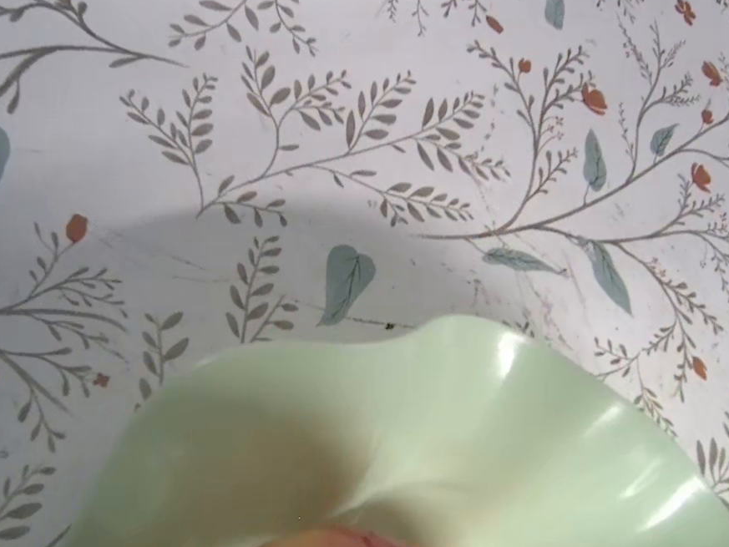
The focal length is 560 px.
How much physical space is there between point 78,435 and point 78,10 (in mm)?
133

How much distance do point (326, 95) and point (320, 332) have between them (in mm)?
90

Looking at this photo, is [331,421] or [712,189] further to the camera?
[712,189]

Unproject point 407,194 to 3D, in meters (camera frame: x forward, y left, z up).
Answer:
(0.227, -0.016, 0.029)

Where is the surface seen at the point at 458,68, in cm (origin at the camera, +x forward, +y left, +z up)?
(26.1, -4.1, 8.5)

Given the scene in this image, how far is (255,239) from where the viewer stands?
19.3 centimetres

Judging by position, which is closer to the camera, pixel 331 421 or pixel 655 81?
pixel 331 421

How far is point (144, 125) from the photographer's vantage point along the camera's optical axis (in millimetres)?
189

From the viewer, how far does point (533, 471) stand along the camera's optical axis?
160mm

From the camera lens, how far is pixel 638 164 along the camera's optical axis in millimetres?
293

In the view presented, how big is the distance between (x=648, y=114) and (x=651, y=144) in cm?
1.8

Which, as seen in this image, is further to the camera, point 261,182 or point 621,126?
point 621,126

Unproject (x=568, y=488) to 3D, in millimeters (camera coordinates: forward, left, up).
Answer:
(163, -59, -59)

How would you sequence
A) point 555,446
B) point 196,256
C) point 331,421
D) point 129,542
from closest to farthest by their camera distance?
1. point 129,542
2. point 331,421
3. point 555,446
4. point 196,256

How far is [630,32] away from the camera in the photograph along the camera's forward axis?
326 mm

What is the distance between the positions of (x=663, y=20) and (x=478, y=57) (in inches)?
5.82

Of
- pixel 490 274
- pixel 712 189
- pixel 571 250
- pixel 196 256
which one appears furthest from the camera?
pixel 712 189

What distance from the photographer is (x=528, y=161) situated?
0.857 feet

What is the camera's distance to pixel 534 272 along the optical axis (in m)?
0.24

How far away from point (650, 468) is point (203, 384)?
12.8cm

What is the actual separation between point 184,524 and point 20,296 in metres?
0.09

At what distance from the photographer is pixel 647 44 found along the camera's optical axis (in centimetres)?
32.9

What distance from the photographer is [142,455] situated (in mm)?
102
